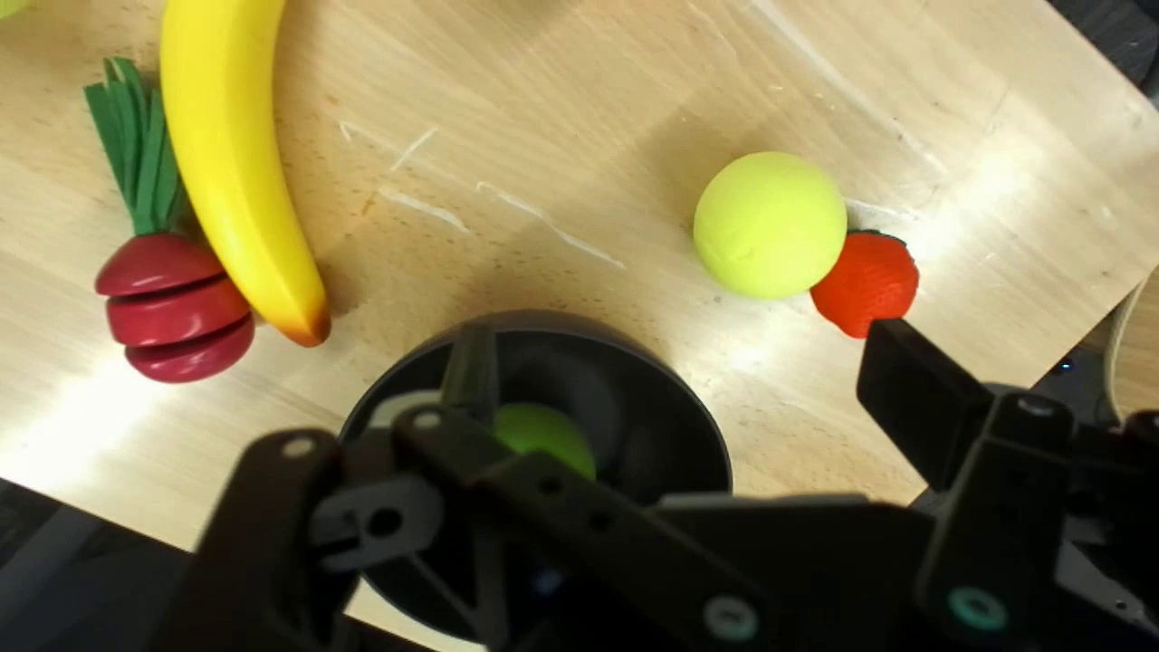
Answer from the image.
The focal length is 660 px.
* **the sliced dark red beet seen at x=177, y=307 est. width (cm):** 2.1
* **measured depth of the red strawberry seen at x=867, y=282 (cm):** 28.3
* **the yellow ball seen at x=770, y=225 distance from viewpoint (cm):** 25.5
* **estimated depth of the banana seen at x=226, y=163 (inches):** 9.9
